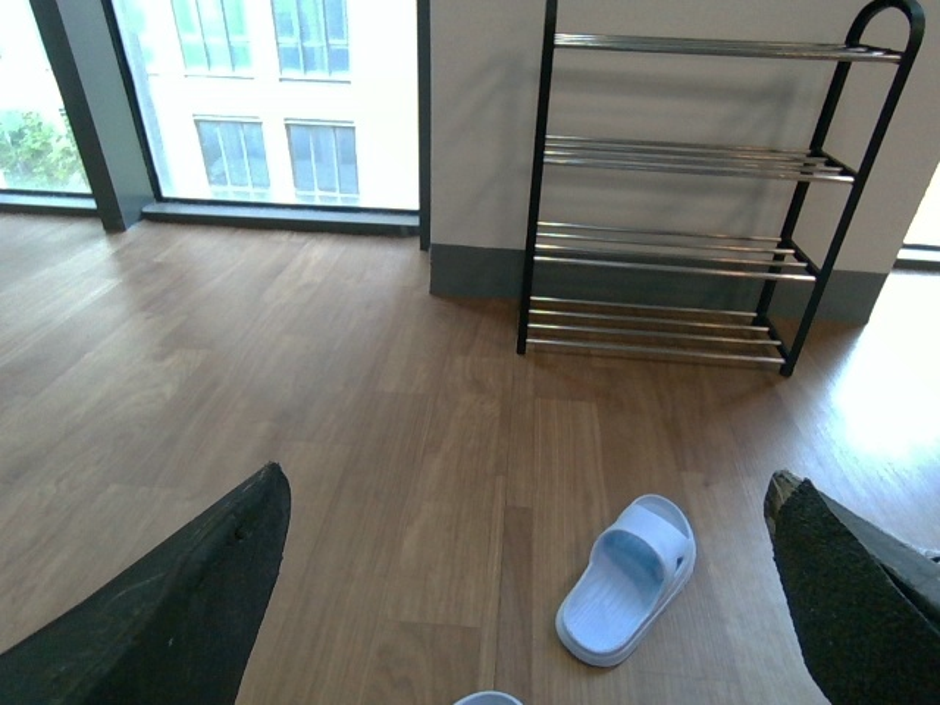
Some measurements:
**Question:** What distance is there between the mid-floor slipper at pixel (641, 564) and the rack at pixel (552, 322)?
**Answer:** approx. 0.612m

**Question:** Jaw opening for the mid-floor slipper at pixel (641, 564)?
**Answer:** approx. 0.092m

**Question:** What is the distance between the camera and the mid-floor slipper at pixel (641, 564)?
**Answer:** approx. 0.649m

